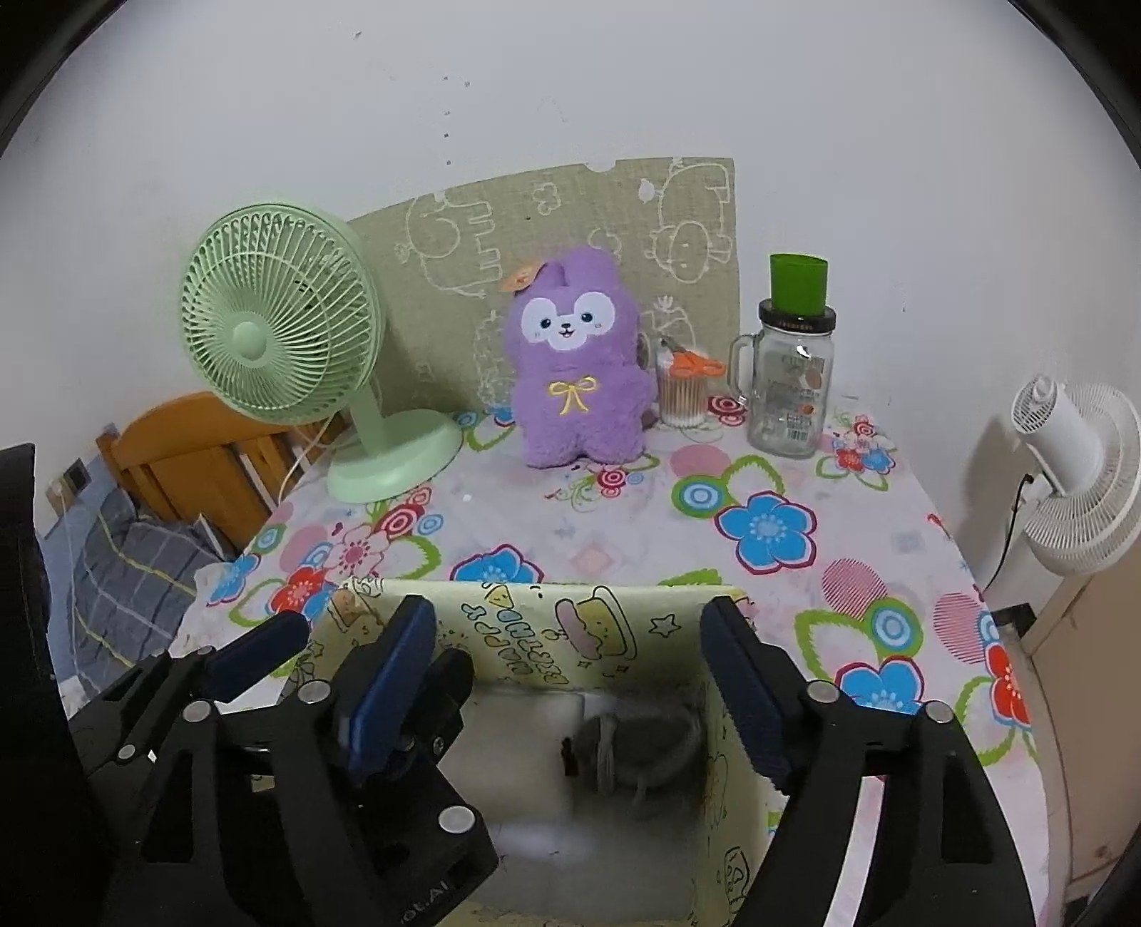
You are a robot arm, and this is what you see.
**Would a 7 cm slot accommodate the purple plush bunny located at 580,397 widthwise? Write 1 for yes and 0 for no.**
0

